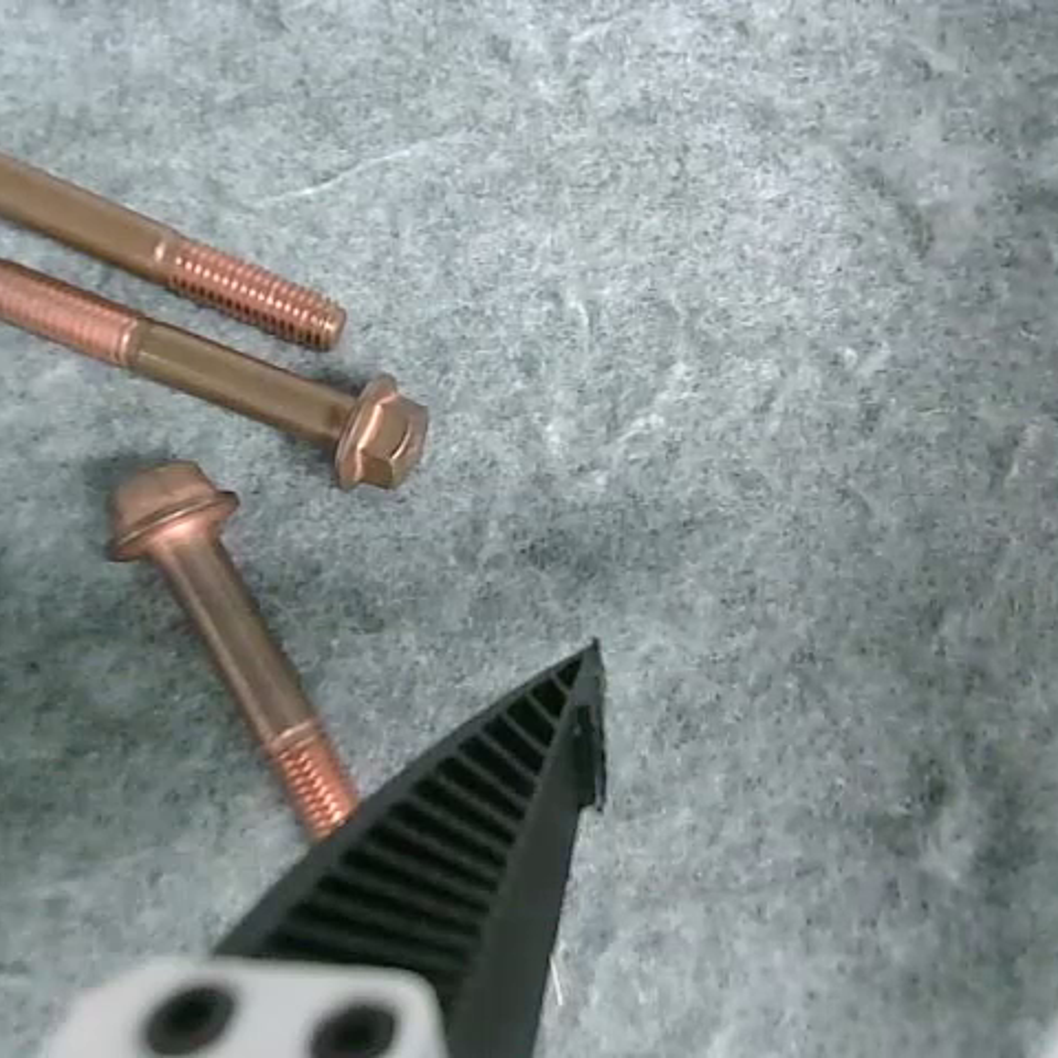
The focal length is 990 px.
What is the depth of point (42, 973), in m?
0.148
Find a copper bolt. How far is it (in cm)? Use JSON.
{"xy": [373, 430], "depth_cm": 16.1}
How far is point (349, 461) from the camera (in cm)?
16.1
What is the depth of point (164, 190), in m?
0.176
